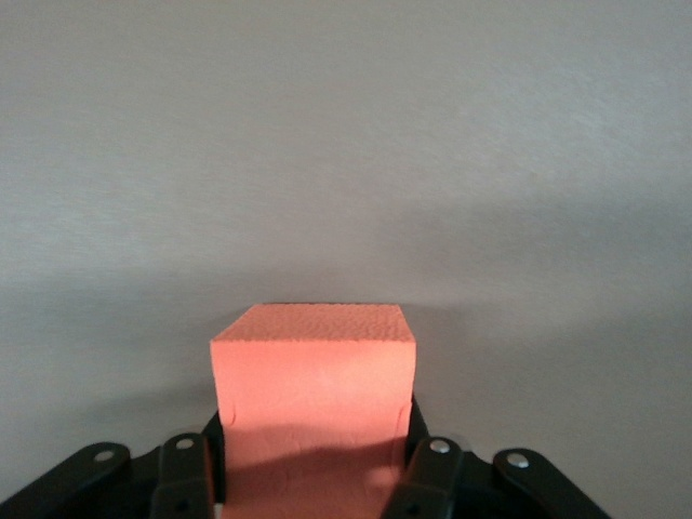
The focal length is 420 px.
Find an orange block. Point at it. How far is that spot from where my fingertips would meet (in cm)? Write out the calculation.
Where the fingertips would meet: at (323, 422), depth: about 16.4 cm
Orange block: at (314, 377), depth: about 12.3 cm
Ahead = object depth - fingertip depth = 12.3 - 16.4 = -4.1 cm
Right of the fingertips: about 0.0 cm
Down from the fingertips: about -2.9 cm
Total distance = sqrt(ahead^2 + right^2 + down^2) = sqrt((-4.1)^2 + 0.0^2 + (-2.9)^2) = 5.0 cm
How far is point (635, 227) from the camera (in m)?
0.167
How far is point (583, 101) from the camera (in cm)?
16.3
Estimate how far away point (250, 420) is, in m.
0.126
